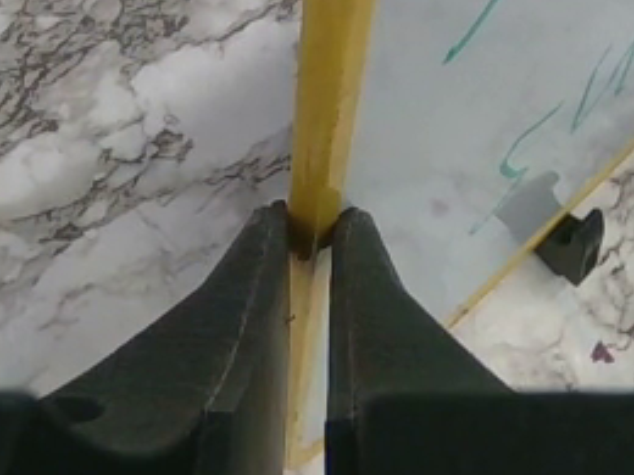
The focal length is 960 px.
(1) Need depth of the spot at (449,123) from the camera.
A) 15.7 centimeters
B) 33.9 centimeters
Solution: A
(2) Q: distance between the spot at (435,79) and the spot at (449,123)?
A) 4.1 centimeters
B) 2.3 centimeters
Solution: B
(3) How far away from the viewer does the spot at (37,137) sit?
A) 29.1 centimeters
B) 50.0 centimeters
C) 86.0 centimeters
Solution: A
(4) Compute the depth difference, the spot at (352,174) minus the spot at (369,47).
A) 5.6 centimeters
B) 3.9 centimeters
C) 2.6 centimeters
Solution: C
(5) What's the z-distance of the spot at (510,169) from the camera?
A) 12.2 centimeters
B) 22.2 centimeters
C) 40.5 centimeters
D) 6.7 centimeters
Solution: B
